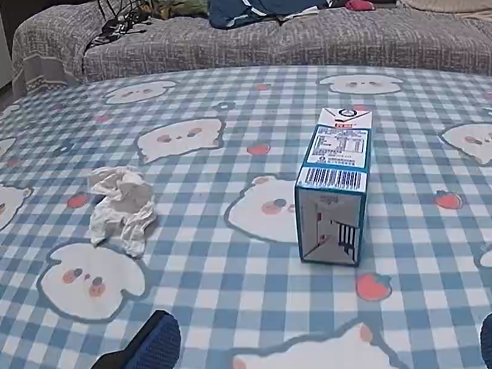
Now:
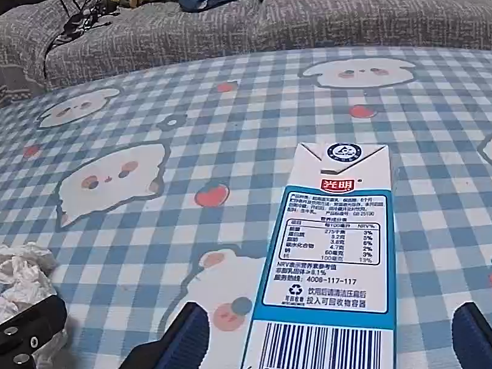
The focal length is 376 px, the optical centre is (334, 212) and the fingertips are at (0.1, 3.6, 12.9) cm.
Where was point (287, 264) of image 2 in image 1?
[318, 150]
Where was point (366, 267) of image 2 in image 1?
[356, 153]
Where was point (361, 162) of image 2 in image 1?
[357, 117]
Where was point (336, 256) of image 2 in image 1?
[341, 149]
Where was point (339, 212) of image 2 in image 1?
[344, 135]
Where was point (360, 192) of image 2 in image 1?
[355, 128]
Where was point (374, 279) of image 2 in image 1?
[359, 157]
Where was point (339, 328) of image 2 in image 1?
[342, 171]
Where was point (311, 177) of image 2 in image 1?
[329, 122]
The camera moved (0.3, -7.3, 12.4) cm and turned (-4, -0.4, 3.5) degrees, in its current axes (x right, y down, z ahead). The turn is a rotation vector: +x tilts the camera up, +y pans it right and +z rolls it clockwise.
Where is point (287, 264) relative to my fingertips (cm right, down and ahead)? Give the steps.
Same point in image 1: (318, 150)
Lens distortion: small
Without the rotation = (318, 150) rotated by (4, 0.4, -3.5) degrees = (316, 124)
Shift in y = 124 - 264 = -140 px
Pixels from centre = 124 - 212 = -88 px
Depth = (focal length * move down - pixels from centre * move ahead) / shift = (376 * (-7.3) - (-88) * 12.4) / (-140) = (-2744.8 - (-1091.2)) / (-140) = -1653.6 / (-140) = 11.8 cm
Right of the camera = (x - centre x) * depth / focal length = (287 - 334) * 11.8 / 376 = -1.5 cm
Down from the camera = (y - centre y) * depth / focal length = (264 - 212) * 11.8 / 376 = 1.6 cm
From the fingertips = (right, down, depth) - fingertips = (-1.5, 1.6, 11.8) - (0.1, 3.6, 12.9) = (-1.6, -2.0, -1.1) cm
If I closed now, would that point be between the fingertips? no
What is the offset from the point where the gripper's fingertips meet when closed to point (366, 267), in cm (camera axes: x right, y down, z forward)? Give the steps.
Same point in image 1: (356, 153)
Lens distortion: small
Without the rotation = (356, 153) rotated by (4, 0.4, -3.5) degrees = (354, 124)
Shift in y = 124 - 267 = -143 px
Pixels from centre = 124 - 212 = -88 px
Depth = (focal length * move down - pixels from centre * move ahead) / shift = (376 * (-7.3) - (-88) * 12.4) / (-143) = (-2744.8 - (-1091.2)) / (-143) = -1653.6 / (-143) = 11.6 cm
Right of the camera = (x - centre x) * depth / focal length = (366 - 334) * 11.6 / 376 = 1.0 cm
Down from the camera = (y - centre y) * depth / focal length = (267 - 212) * 11.6 / 376 = 1.7 cm
From the fingertips = (right, down, depth) - fingertips = (1.0, 1.7, 11.6) - (0.1, 3.6, 12.9) = (0.9, -1.9, -1.3) cm
If I closed now, would that point be between the fingertips? no
